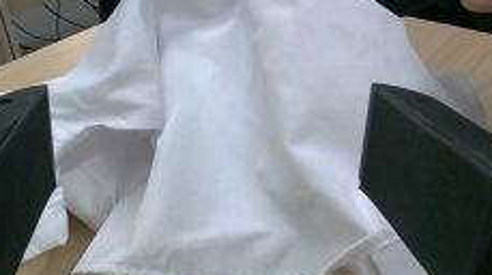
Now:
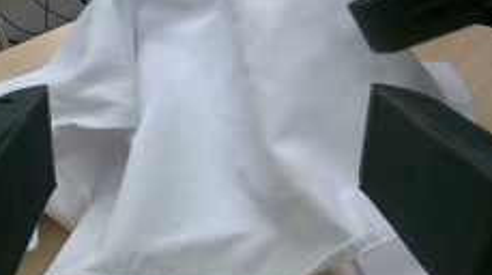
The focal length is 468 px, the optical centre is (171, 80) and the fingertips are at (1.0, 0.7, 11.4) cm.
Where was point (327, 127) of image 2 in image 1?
[343, 130]
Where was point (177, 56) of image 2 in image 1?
[198, 63]
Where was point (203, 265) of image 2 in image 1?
[225, 261]
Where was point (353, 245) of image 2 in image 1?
[369, 242]
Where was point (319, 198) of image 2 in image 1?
[335, 197]
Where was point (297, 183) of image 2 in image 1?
[314, 183]
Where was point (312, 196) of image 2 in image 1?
[329, 195]
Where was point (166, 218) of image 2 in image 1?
[191, 215]
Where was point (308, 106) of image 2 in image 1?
[324, 110]
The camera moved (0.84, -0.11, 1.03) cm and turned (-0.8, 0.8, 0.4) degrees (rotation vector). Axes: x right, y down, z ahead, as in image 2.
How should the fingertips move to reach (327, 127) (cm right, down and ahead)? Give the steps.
In image 1: (343, 130)
Lens distortion: small, but the parallax is too slight for a reliable depth
Depth by eye: about 20.1 cm
Right of the camera = (x - centre x) * depth / focal length = (327 - 171) * 20.1 / 468 = 6.7 cm
Down from the camera = (y - centre y) * depth / focal length = (127 - 80) * 20.1 / 468 = 2.0 cm
Offset = (right, down, depth) - fingertips = (6.7, 2.0, 20.1) - (1.0, 0.7, 11.4) = (5.7, 1.3, 8.7) cm
Is that point where the fingertips would close? no
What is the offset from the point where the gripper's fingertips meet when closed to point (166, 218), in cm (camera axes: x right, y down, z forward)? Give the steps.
In image 1: (191, 215)
Lens distortion: small
Without the rotation = (191, 215) rotated by (0.8, -0.8, -0.4) degrees = (185, 208)
Disparity in x = 185 - 166 = 19 px
Pixels from centre = 185 - 171 = 14 px
Depth = (focal length * move right - pixels from centre * move ahead) / disparity = (468 * 0.84 - 14 * 1.03) / 19 = (393.12 - 14.42) / 19 = 378.7 / 19 = 19.9 cm
Right of the camera = (x - centre x) * depth / focal length = (166 - 171) * 19.9 / 468 = -0.2 cm
Down from the camera = (y - centre y) * depth / focal length = (218 - 80) * 19.9 / 468 = 5.9 cm
Offset = (right, down, depth) - fingertips = (-0.2, 5.9, 19.9) - (1.0, 0.7, 11.4) = (-1.2, 5.2, 8.5) cm
Is that point where the fingertips would close? no
